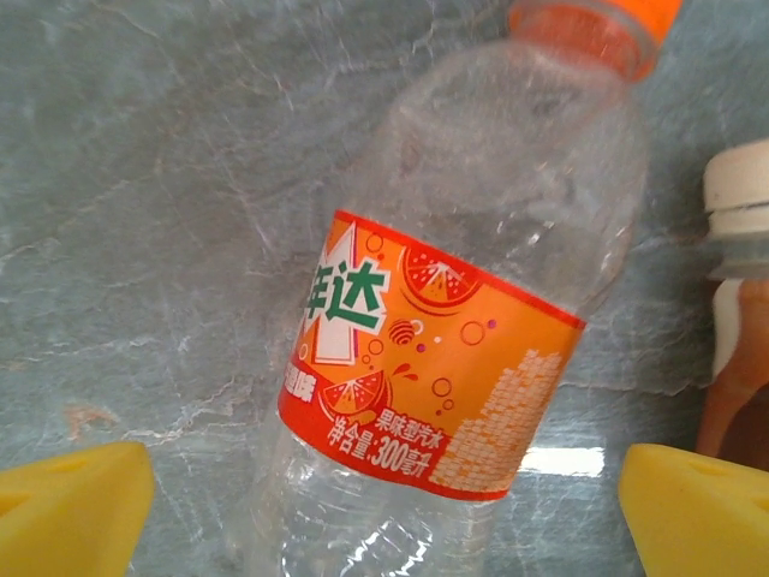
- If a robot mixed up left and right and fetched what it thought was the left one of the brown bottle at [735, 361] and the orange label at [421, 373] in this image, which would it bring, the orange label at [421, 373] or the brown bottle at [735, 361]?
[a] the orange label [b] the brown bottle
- b
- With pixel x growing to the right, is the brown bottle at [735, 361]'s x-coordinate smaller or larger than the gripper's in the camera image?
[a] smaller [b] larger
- b
